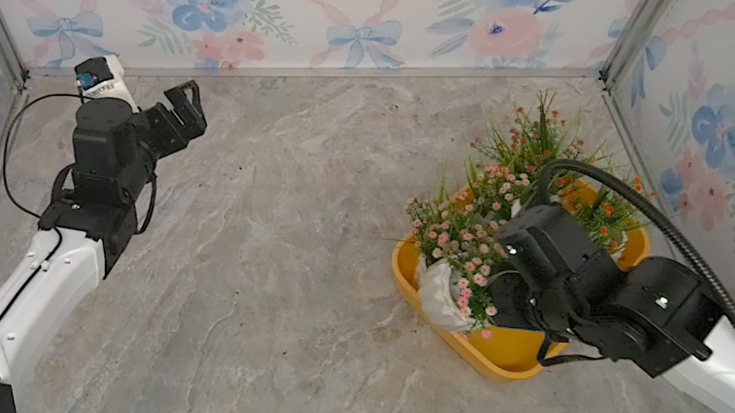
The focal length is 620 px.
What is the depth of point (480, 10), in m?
1.158
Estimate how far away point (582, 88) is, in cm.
120.9
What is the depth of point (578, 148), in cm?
92.4
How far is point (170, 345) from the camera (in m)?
0.892
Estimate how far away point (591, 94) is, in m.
1.199
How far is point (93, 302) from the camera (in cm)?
93.0
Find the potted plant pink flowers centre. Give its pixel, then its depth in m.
(472, 208), 0.839 m
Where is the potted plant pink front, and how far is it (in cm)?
(452, 277), 72.8 cm
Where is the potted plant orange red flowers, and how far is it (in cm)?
(612, 222), 87.4 cm
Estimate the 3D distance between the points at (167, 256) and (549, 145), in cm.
60.5
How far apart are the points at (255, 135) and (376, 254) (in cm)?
30.9
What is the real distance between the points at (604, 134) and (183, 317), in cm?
81.4
